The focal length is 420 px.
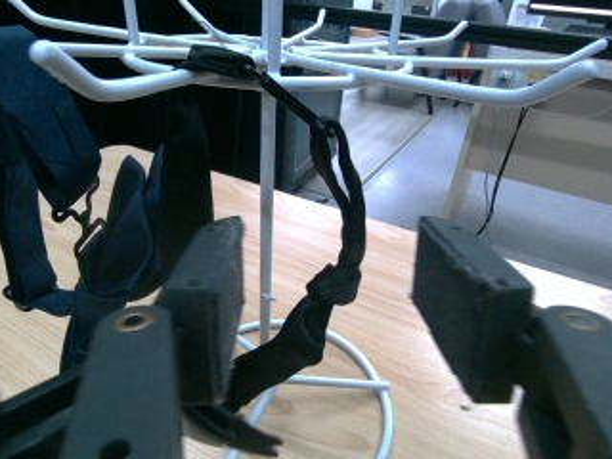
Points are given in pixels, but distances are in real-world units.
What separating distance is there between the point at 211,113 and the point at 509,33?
848 millimetres

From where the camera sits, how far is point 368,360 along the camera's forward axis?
285 millimetres

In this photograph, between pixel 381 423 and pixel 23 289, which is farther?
pixel 381 423

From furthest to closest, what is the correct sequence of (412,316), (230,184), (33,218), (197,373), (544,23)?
(544,23) > (230,184) > (412,316) > (33,218) > (197,373)

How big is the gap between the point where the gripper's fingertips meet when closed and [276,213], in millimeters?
341

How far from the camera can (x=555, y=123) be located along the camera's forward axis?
1.215m

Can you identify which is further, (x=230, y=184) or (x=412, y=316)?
(x=230, y=184)

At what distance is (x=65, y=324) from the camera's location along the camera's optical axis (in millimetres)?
299

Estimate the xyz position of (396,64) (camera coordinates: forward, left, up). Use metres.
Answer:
(0.146, -0.032, 0.058)

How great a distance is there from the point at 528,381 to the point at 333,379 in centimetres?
21.0

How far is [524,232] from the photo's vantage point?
1746 mm

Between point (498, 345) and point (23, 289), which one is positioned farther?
point (23, 289)

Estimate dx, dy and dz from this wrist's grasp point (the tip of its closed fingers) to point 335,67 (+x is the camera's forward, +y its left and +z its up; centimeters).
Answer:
(1.0, -0.2, 5.4)

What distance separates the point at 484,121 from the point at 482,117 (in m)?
0.013

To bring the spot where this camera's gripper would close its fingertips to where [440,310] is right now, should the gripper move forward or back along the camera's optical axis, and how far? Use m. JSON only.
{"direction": "back", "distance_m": 0.024}

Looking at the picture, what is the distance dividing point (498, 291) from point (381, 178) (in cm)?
202.6

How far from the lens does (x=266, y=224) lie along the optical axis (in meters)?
0.186

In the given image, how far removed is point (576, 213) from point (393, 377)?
2.007m

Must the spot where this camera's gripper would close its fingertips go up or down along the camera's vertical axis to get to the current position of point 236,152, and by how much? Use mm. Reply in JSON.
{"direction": "up", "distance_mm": 268}

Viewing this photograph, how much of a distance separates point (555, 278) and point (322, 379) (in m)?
0.256

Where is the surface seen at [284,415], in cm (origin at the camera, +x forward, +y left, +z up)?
(25.0, 1.3, -11.3)

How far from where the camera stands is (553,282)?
0.384 meters

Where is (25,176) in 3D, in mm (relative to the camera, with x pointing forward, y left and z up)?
(130, 90, 17)

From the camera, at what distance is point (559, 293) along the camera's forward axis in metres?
0.370

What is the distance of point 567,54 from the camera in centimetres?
85.8

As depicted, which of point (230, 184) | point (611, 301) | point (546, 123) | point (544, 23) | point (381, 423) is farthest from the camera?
point (544, 23)

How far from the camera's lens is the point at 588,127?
118.8cm
